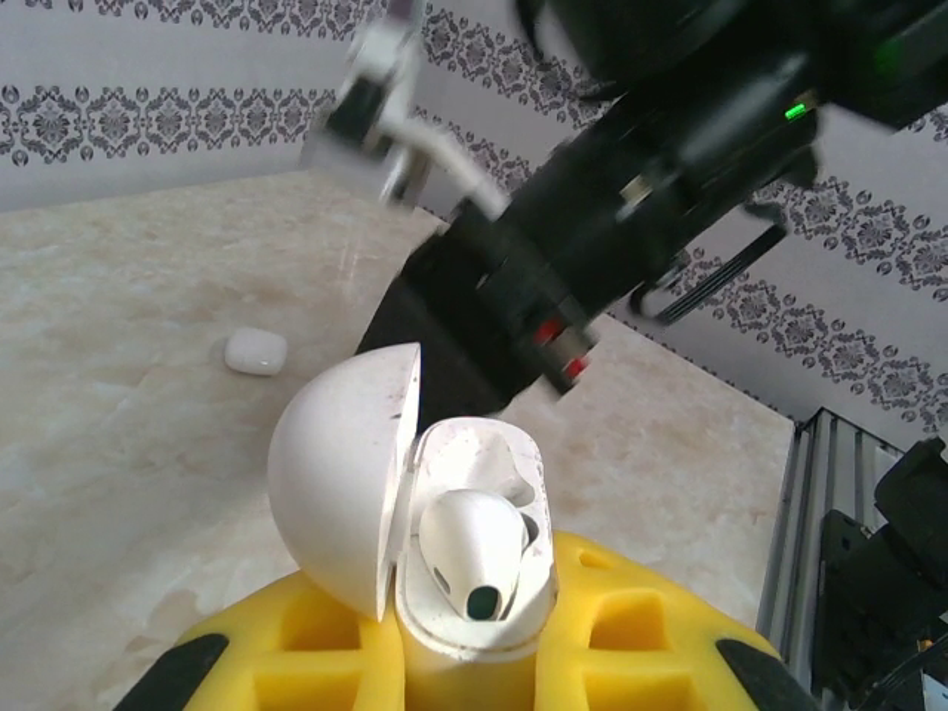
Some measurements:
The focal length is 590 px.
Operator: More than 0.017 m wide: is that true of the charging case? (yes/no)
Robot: Yes
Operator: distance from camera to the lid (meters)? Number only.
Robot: 0.069
